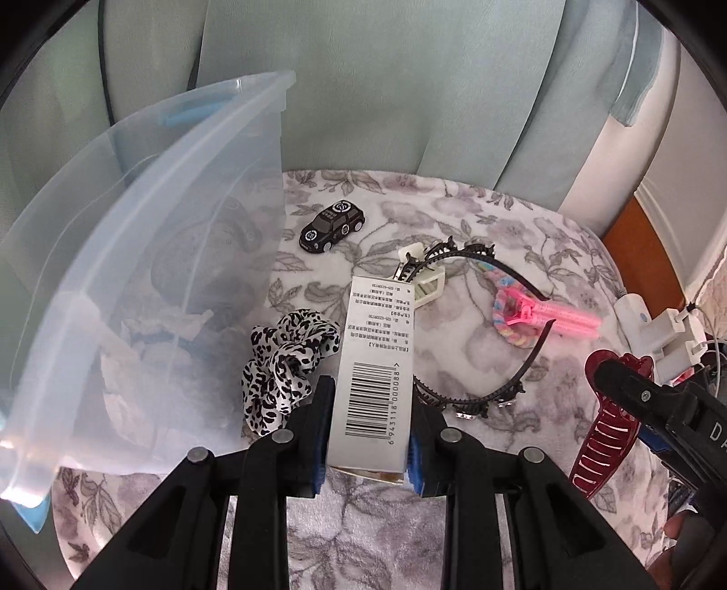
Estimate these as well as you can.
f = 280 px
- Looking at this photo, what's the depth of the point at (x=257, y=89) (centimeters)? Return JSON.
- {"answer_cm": 11.4}
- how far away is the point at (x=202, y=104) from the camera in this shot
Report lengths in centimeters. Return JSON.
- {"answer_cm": 17.7}
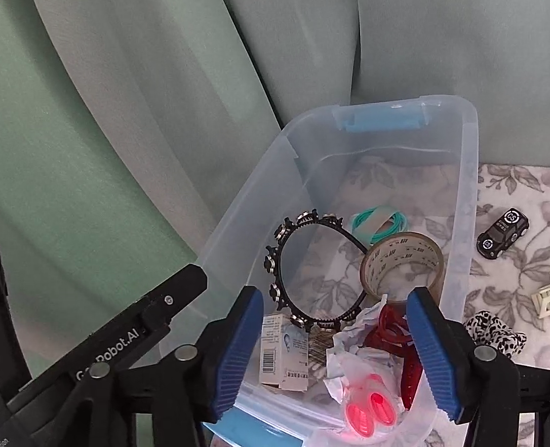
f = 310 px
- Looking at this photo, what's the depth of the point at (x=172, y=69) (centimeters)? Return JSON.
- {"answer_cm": 26.3}
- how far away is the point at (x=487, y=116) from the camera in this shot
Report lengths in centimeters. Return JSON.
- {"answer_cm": 28.4}
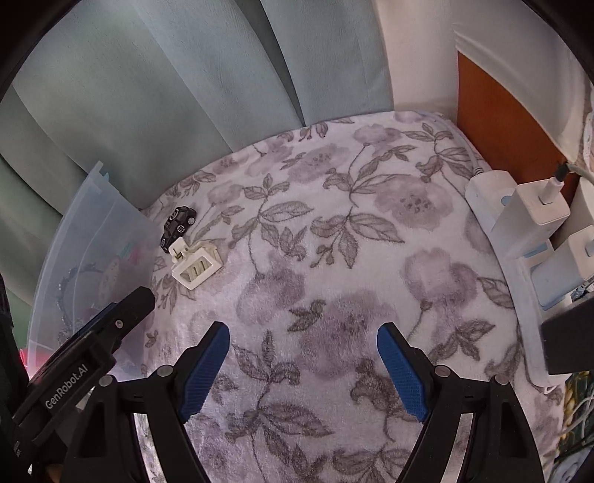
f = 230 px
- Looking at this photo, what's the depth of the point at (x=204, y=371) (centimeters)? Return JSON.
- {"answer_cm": 7.9}
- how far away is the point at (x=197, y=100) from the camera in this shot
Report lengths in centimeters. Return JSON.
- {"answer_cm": 21.0}
